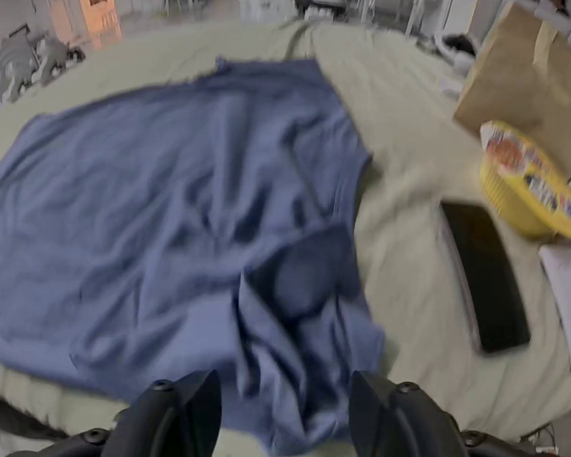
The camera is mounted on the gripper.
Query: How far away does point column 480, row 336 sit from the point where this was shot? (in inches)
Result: about 6.5 inches
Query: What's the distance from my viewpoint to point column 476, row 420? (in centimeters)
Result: about 12.9 centimeters
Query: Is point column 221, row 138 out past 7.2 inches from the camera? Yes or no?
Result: yes
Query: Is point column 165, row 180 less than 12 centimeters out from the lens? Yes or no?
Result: no
